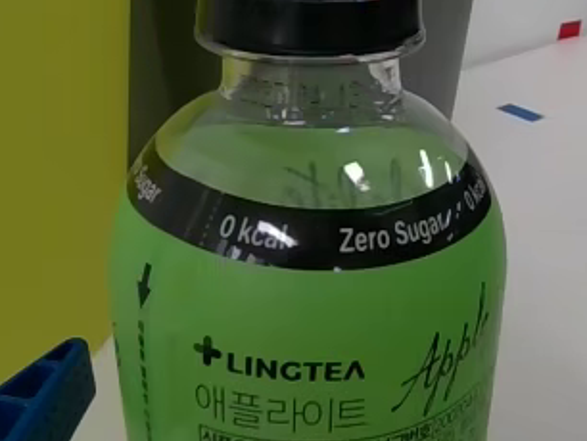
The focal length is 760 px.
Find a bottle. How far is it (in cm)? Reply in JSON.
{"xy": [307, 300], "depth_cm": 9.3}
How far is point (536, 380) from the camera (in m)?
0.32
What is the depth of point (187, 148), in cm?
10.3
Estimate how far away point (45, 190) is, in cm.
26.9
